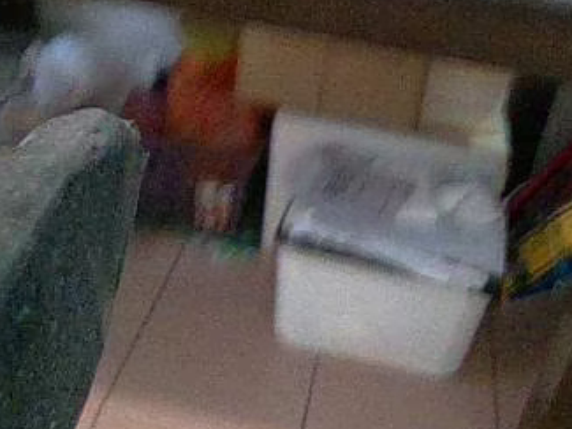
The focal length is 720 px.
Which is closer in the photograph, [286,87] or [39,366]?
[39,366]

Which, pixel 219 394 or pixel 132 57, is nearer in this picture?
pixel 219 394

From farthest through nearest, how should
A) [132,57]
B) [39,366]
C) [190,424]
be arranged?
[132,57], [190,424], [39,366]

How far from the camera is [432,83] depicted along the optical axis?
1005 mm

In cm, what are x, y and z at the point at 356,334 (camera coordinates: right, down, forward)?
(9.7, 16.1, 99.1)

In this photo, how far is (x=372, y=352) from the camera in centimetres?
100.5

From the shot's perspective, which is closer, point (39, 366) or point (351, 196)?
point (39, 366)

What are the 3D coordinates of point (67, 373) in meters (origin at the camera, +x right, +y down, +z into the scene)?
(-0.023, 0.017, 0.081)

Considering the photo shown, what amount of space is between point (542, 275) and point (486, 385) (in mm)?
172

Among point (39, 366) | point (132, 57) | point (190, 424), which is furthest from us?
point (132, 57)

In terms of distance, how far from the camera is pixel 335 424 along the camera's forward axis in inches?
37.40

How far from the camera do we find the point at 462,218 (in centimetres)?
92.8

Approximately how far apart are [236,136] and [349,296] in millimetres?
319

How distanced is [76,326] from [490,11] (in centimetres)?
52.3

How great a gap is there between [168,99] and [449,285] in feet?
1.70

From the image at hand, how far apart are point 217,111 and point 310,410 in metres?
0.45

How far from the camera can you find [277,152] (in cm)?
107.5

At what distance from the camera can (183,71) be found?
109.5 cm

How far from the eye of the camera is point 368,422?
3.134 feet

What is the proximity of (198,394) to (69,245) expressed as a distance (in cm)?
92.7

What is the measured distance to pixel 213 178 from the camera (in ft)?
3.76

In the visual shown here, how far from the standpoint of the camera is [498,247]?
0.90 metres

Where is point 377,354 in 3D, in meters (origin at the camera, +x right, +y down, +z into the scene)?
(0.127, 0.189, 1.005)
